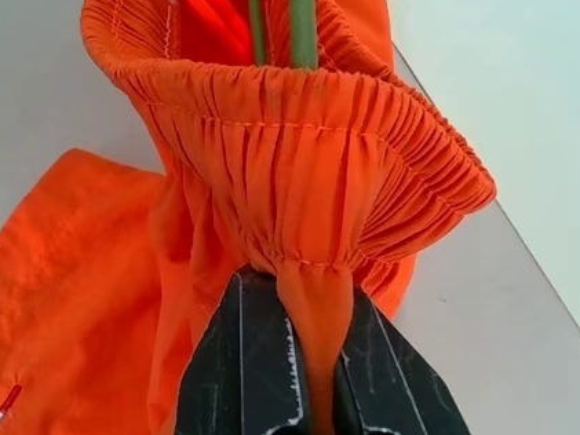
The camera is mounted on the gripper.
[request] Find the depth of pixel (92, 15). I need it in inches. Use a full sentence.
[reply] From the viewpoint of this photo, pixel (92, 15) is 5.2 in away.
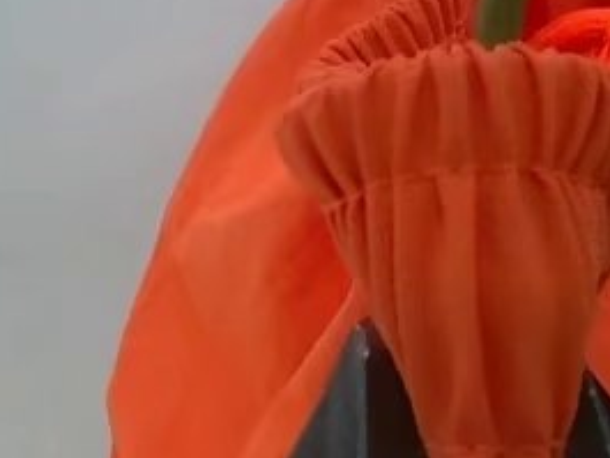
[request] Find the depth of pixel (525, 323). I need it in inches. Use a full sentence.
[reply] From the viewpoint of this photo, pixel (525, 323) is 2.4 in away.
